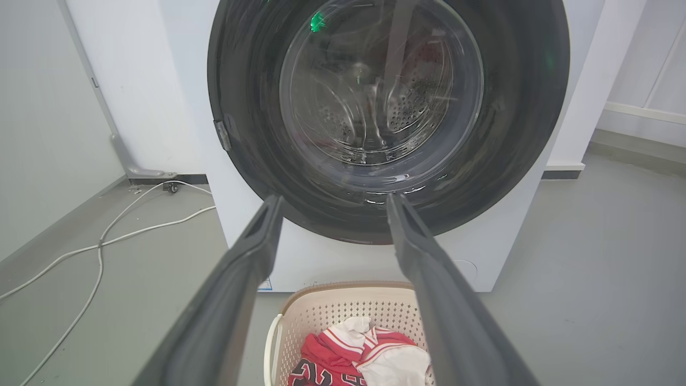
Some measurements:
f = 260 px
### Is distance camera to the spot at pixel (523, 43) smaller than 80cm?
yes

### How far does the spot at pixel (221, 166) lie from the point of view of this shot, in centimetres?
46.3cm

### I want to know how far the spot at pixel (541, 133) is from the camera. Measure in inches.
14.4in

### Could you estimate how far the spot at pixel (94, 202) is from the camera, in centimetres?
107.8cm

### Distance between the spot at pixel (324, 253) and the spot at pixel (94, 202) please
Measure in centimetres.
113.3cm

